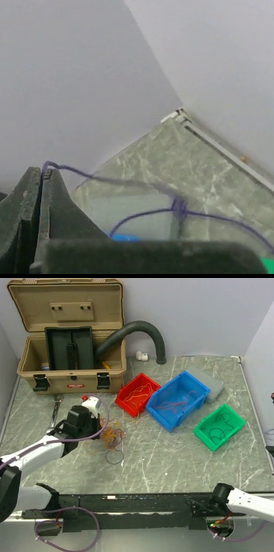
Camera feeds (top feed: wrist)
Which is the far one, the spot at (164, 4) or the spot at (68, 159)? the spot at (68, 159)
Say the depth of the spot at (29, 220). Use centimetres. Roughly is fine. 9 centimetres
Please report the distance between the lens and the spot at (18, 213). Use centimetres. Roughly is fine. 9 centimetres
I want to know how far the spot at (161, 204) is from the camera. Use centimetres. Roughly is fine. 73 centimetres
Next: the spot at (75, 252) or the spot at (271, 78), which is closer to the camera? the spot at (75, 252)
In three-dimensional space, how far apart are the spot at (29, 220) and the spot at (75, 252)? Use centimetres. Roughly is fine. 6 centimetres
